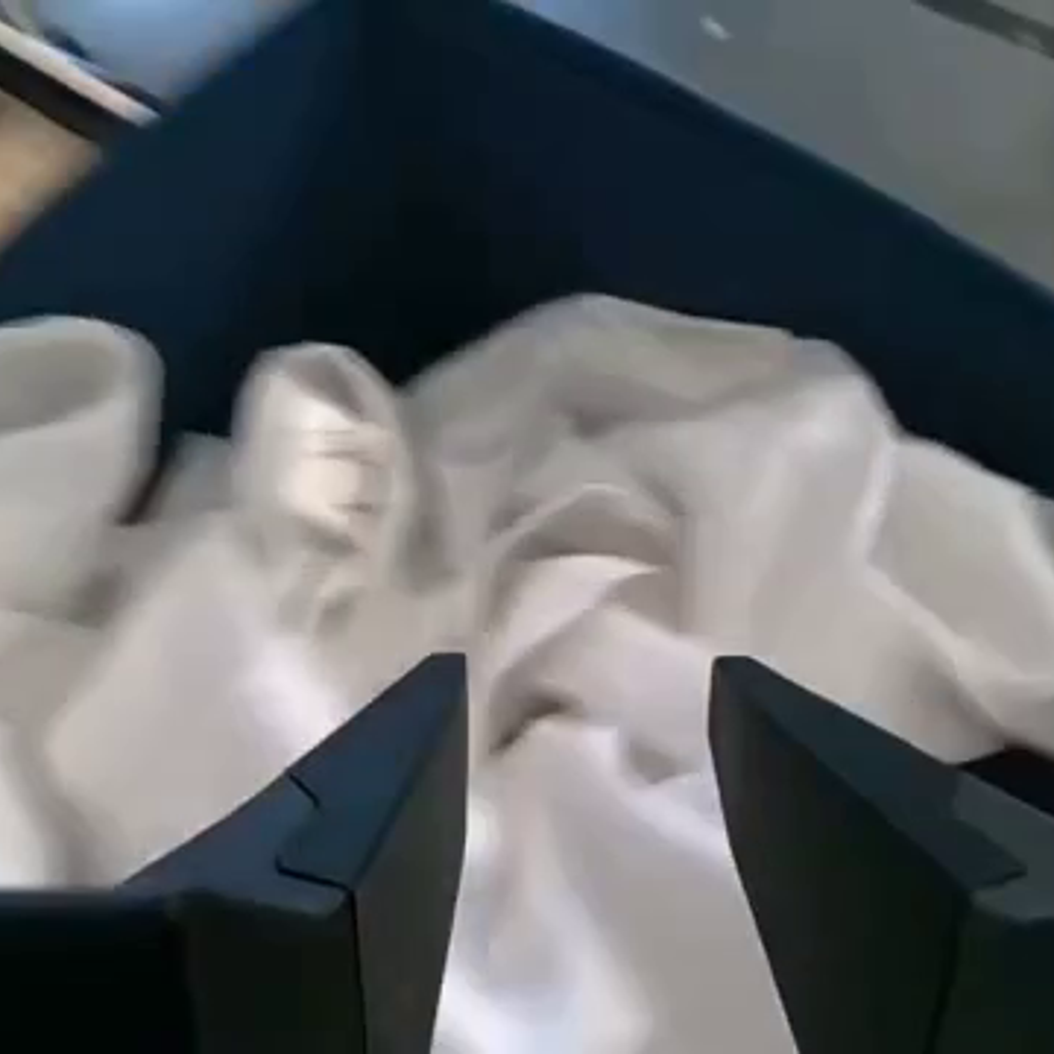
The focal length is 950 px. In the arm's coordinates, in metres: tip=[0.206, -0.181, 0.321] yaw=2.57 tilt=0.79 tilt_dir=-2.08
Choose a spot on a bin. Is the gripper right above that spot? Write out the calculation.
Bin: pixel (425, 171)
Where the gripper would land: (576, 893)
Offset right in the image: about -0.045 m
Offset up in the image: about 0.214 m
Image right, in the arm's axes = (cos(yaw), sin(yaw)) = (cos(2.57), sin(2.57)) = (-0.841, 0.541)
Image up, in the arm's axes = (-sin(yaw), cos(yaw)) = (-0.541, -0.841)
Move = offset right * image right + offset up * image up = -0.045 * (-0.841, 0.541) + 0.214 * (-0.541, -0.841) = (-0.078, -0.204) m
New position = tip + move = (0.206, -0.181) + (-0.078, -0.204) = (0.128, -0.385) m
Distance to move = sqrt((-0.078)^2 + (-0.204)^2) = 0.218 m
Lined up (within 0.02 m)? 0.218 >= 0.02, so no
